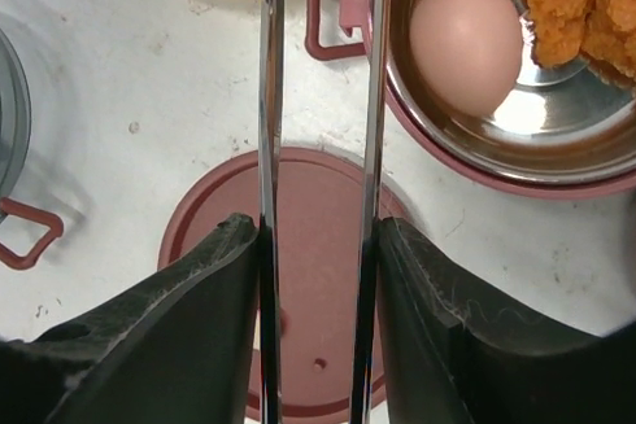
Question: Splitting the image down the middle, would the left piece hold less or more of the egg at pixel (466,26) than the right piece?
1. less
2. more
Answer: 1.

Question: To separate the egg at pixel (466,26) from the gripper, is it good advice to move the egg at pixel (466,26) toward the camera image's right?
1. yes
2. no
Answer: 1.

